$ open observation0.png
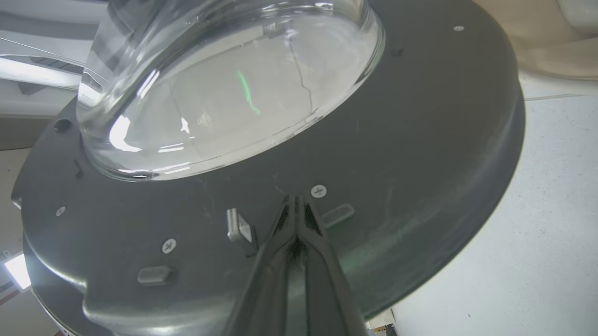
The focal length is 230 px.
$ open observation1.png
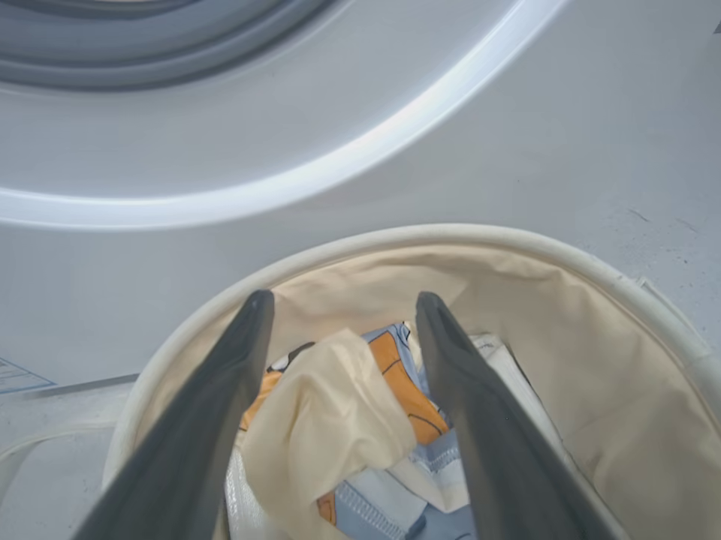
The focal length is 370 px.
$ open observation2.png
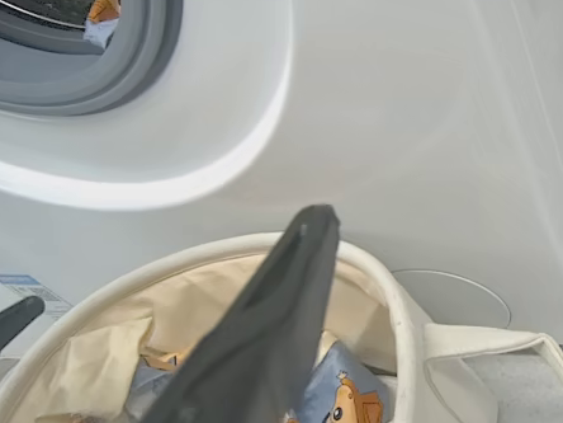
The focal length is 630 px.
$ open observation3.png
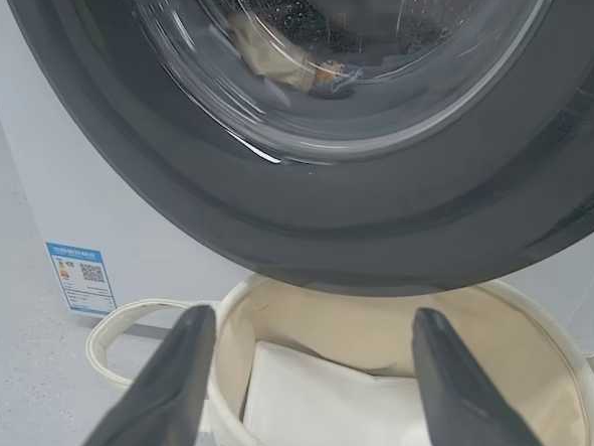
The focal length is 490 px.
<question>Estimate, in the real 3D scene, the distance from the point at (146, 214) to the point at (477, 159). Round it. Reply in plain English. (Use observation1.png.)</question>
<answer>0.20 m or so.</answer>
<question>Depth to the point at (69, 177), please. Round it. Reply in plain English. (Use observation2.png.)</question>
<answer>It's about 0.55 m away.</answer>
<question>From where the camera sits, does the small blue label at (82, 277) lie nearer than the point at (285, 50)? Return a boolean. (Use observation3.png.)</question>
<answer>false</answer>
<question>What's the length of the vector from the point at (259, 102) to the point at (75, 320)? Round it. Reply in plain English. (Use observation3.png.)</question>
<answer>About 0.45 m.</answer>
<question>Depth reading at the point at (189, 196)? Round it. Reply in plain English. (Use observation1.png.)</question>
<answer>It's 0.22 m away.</answer>
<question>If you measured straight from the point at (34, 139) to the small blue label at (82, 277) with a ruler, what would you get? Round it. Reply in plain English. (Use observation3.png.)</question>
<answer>About 0.18 m apart.</answer>
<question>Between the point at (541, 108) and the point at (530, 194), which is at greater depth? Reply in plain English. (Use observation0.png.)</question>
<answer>I think the point at (530, 194).</answer>
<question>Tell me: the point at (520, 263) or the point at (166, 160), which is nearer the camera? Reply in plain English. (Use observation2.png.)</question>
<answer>The point at (520, 263) is closer to the camera.</answer>
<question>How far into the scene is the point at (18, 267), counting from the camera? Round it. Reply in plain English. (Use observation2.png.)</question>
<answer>Roughly 0.69 m.</answer>
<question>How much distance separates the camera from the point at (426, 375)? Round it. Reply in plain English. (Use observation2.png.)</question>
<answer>About 0.33 m from the camera.</answer>
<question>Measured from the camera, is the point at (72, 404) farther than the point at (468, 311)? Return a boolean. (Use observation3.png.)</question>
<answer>true</answer>
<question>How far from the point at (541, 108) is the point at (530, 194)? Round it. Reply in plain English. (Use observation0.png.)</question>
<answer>It comes to 0.17 m.</answer>
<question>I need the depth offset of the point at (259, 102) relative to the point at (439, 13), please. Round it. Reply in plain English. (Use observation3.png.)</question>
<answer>Roughly 0.06 m.</answer>
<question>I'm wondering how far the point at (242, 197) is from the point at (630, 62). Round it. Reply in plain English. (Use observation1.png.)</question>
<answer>Roughly 0.22 m.</answer>
